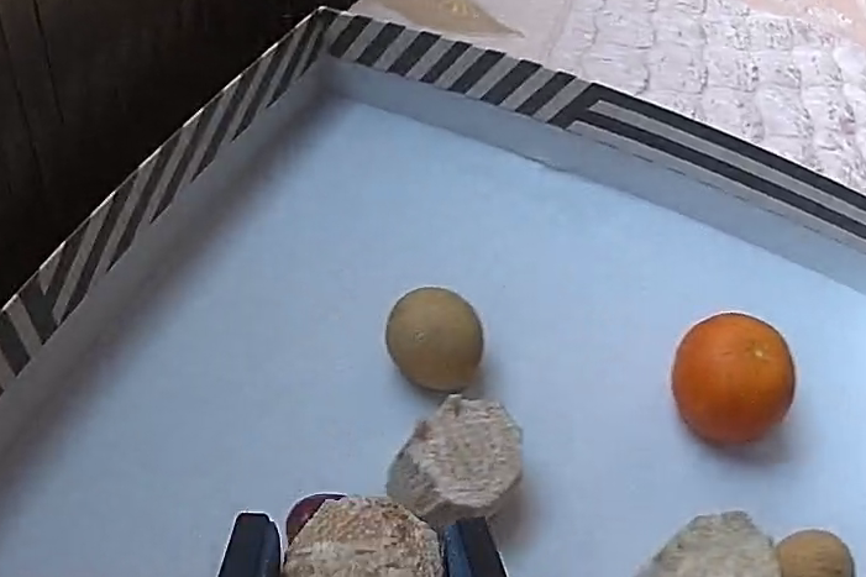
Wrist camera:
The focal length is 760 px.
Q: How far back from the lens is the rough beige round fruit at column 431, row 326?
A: 18.0 cm
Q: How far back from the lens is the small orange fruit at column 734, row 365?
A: 17.0 cm
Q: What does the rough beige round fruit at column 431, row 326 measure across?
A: 2.4 cm
